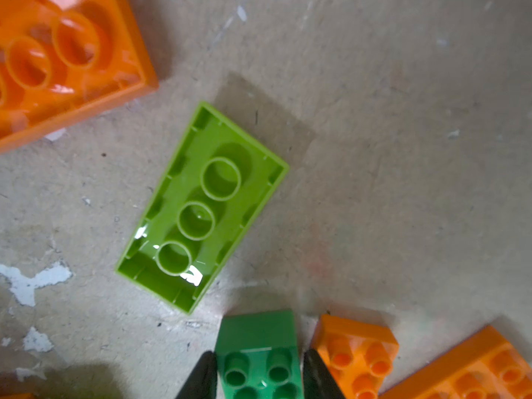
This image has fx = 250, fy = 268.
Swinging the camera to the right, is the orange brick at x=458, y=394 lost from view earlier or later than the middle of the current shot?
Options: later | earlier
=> later
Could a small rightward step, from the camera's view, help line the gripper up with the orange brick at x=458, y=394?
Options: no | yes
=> yes
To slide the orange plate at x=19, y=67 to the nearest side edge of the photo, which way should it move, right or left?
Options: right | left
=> left
